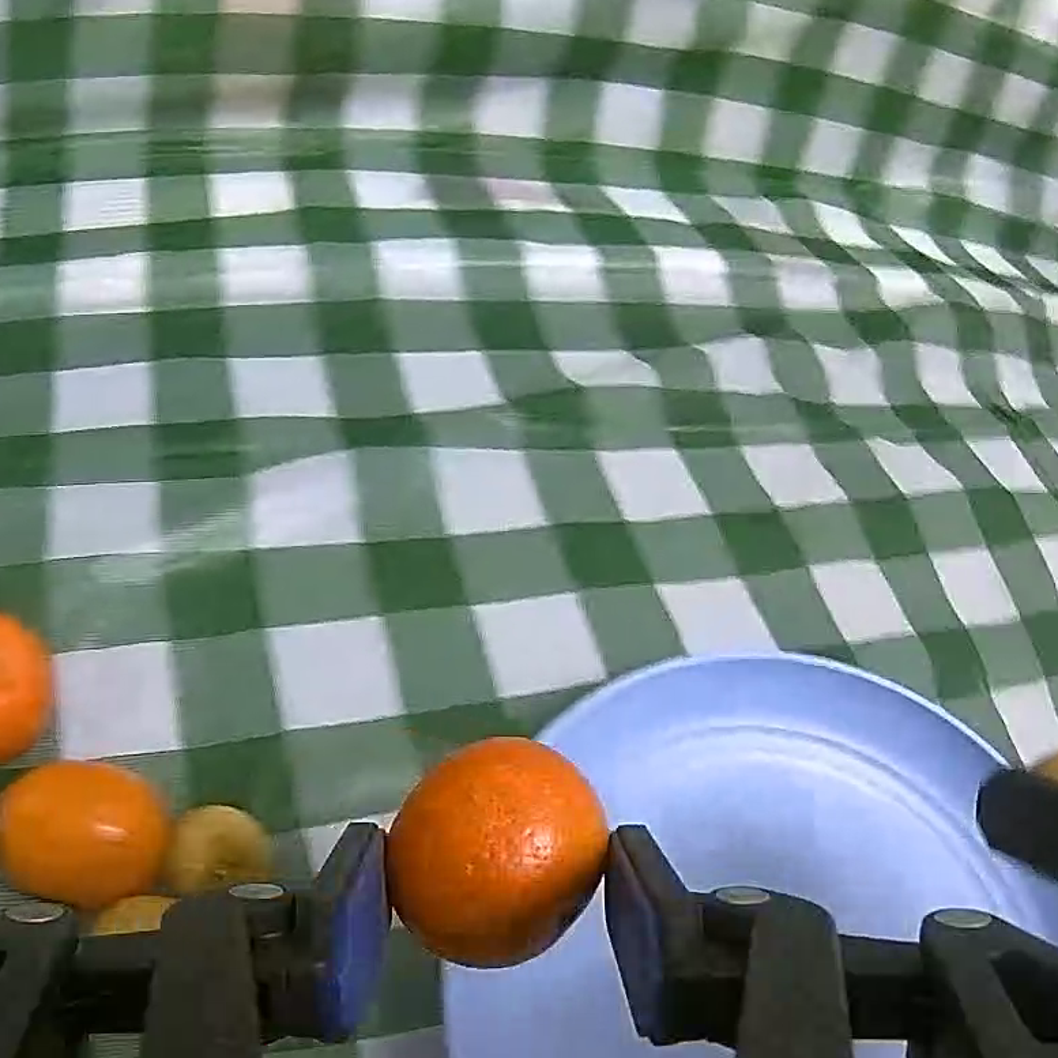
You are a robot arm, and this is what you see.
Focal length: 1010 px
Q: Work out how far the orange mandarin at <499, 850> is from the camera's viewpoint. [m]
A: 0.140 metres
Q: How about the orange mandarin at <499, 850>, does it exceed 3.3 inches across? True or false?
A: false
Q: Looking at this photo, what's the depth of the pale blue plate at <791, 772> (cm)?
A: 28.9 centimetres
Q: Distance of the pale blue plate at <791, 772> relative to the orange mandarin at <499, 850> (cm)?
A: 17.3 centimetres
